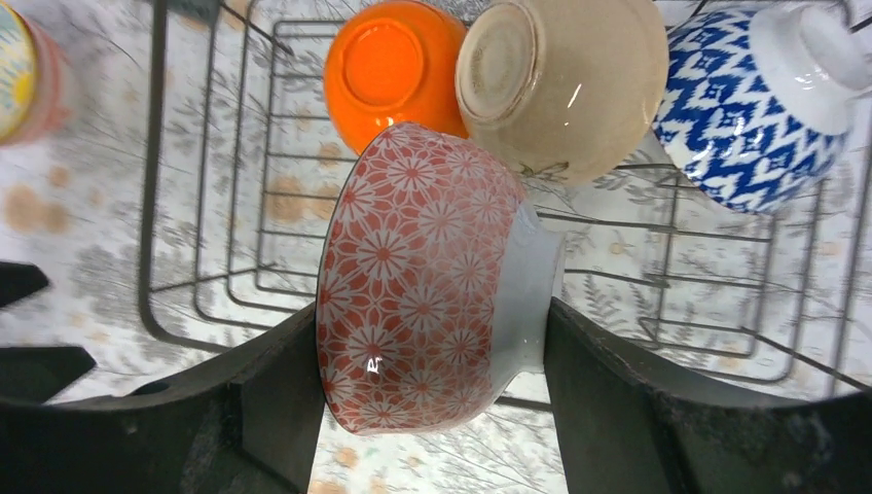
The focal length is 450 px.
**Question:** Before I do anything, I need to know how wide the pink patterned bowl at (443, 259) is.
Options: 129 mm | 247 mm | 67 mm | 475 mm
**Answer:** 67 mm

